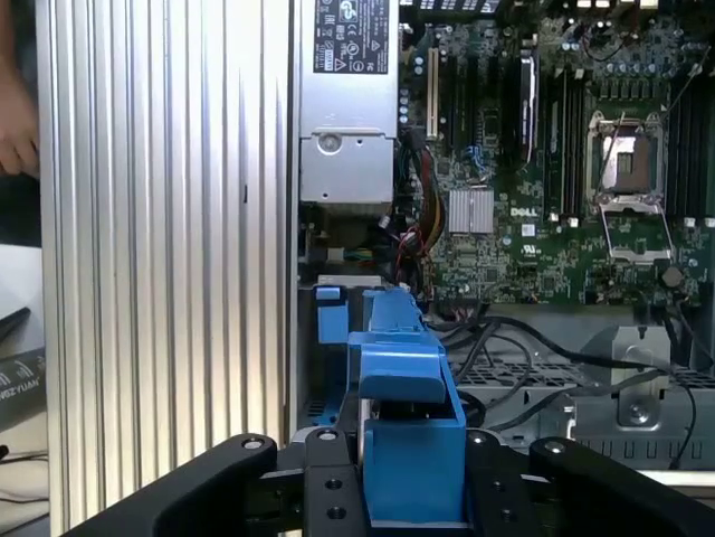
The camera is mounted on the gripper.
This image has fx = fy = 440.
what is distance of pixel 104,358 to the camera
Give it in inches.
About 18.6 in
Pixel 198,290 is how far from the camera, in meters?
About 0.471 m
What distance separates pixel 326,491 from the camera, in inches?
About 3.2 in
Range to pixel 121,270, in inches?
About 18.4 in
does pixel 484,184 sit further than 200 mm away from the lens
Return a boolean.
True
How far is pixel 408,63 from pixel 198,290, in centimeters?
About 31.8 cm
